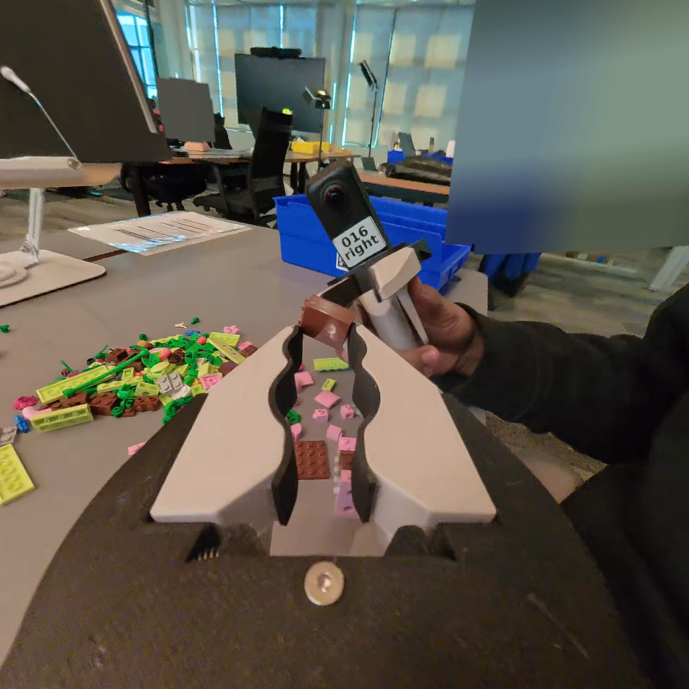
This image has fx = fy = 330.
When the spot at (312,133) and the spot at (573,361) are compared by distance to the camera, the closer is the spot at (573,361).
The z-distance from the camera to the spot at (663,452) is 21.6 centimeters.
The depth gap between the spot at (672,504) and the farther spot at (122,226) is 47.3 centimeters.
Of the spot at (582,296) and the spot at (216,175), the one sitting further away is the spot at (582,296).
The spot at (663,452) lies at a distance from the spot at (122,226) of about 85.3 centimeters.
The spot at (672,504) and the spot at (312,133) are 583.8 centimeters apart.
